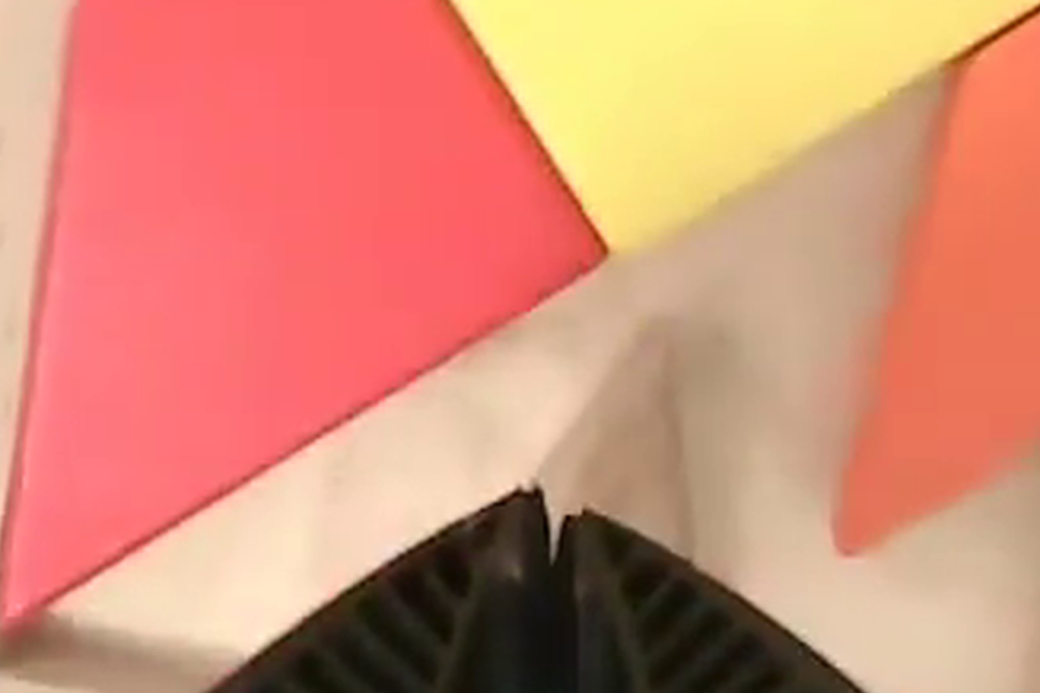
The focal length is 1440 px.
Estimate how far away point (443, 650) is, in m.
0.103
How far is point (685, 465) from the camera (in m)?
0.144
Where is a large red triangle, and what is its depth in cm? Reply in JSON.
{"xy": [303, 185], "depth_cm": 12.9}
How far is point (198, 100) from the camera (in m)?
0.127
